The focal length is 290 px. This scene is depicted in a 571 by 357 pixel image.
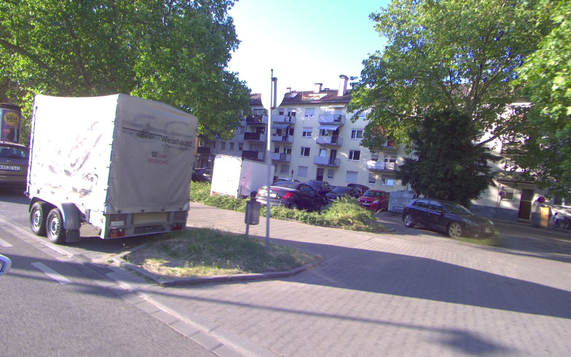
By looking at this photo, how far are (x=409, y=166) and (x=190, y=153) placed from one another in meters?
19.5

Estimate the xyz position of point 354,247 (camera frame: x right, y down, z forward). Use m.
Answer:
(1.68, 1.45, 7.25)

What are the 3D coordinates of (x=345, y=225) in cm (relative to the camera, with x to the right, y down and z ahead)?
(201, 128, 1005)

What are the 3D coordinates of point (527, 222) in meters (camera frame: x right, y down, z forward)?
(24.78, 3.58, 30.18)

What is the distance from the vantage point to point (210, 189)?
1433 cm

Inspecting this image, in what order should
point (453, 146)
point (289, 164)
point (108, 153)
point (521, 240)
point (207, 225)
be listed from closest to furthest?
point (108, 153), point (207, 225), point (521, 240), point (453, 146), point (289, 164)

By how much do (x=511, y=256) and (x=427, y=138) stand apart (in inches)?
506

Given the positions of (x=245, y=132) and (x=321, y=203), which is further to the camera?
(x=245, y=132)

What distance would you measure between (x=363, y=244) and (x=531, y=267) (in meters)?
4.29

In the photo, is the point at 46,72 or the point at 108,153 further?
the point at 46,72

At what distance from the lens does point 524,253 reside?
10397mm

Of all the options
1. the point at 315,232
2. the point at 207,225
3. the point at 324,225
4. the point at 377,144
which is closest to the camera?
the point at 207,225

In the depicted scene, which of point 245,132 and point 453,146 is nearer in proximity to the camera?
point 453,146

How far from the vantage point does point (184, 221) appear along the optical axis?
19.0 ft

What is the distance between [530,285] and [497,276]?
53 centimetres

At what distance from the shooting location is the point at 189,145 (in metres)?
5.58

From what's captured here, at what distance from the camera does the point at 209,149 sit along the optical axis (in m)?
51.1

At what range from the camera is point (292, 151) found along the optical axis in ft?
145

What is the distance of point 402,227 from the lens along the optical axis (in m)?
14.1

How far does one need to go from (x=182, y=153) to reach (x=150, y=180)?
0.78 m

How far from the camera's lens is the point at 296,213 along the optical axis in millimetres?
10337

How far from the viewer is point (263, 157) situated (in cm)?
4652

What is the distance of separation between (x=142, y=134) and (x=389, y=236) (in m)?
7.93
